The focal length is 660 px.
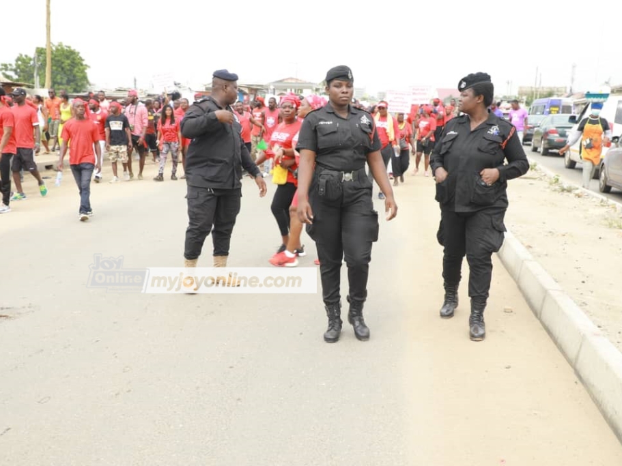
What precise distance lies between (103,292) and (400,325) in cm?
270

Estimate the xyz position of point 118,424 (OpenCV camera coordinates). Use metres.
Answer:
(-1.00, 1.00, 3.44)

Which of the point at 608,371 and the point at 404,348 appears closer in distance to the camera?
the point at 608,371

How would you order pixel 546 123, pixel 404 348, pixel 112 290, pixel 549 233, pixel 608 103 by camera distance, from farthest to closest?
pixel 546 123
pixel 608 103
pixel 549 233
pixel 112 290
pixel 404 348

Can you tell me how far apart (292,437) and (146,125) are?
13223 mm

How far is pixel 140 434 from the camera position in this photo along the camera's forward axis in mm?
3342

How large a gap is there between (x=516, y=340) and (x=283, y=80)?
71540mm

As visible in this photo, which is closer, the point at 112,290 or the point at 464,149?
the point at 464,149

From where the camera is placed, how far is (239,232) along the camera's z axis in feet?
29.2

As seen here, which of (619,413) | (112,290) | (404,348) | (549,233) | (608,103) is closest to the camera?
(619,413)

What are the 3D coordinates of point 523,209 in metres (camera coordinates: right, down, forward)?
(3.35, -0.37, 10.42)

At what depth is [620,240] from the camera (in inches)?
317

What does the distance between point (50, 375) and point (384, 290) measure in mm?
3108

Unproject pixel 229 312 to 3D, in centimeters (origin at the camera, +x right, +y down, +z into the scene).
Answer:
(-66, 65, 541)

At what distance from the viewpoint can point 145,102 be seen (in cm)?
2473

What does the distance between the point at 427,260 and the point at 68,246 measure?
13.8ft

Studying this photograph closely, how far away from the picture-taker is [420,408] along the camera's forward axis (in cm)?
369

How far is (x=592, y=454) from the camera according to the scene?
126 inches

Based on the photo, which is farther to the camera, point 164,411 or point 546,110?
point 546,110

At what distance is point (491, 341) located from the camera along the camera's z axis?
15.7 ft

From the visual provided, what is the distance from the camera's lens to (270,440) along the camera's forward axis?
331 cm

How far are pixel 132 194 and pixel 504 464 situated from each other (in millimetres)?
10543

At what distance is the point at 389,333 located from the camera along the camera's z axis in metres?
4.97
